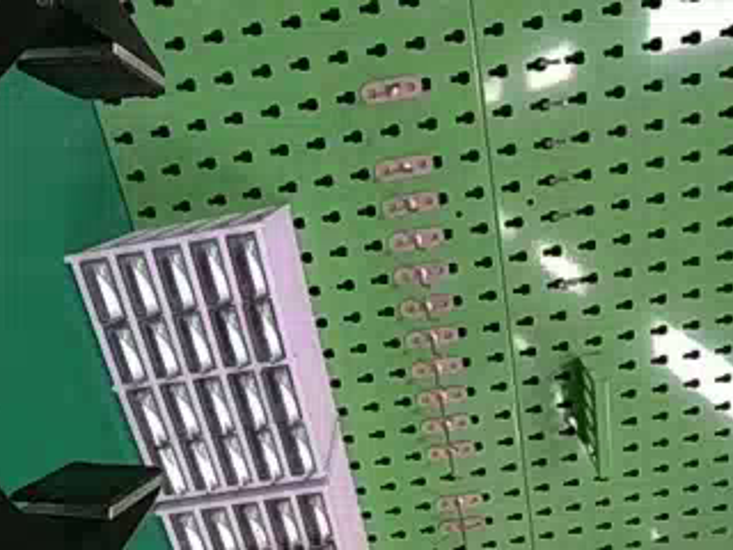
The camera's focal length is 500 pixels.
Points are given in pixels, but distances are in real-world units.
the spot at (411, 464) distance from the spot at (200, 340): 40.7 cm
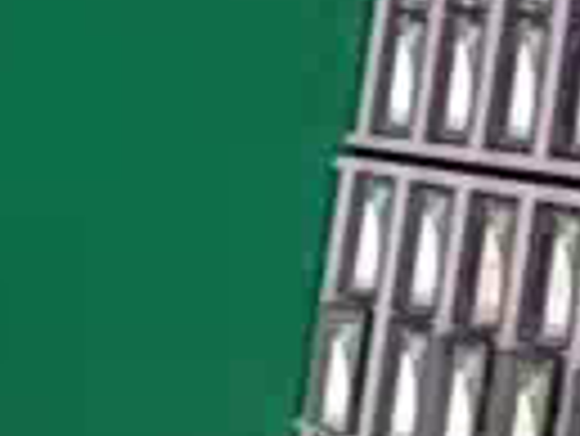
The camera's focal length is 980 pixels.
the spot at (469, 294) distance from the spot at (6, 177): 24.2 cm
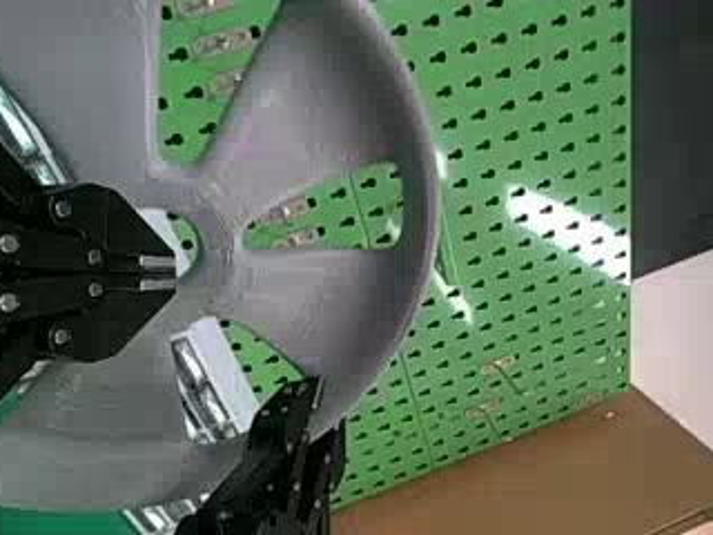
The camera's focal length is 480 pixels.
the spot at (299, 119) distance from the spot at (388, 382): 75.6 cm
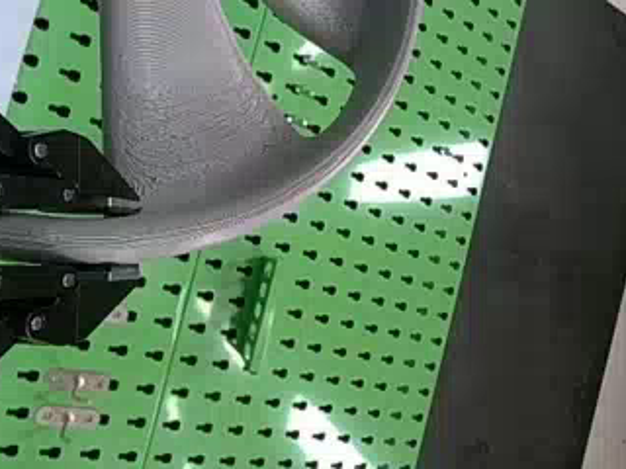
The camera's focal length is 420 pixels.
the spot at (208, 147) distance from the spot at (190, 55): 3.4 cm
